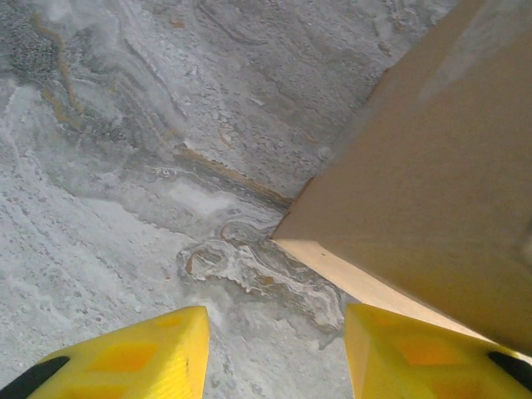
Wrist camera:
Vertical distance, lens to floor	19.2 centimeters
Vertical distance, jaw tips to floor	9.8 centimeters
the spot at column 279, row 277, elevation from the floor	0.0 centimeters
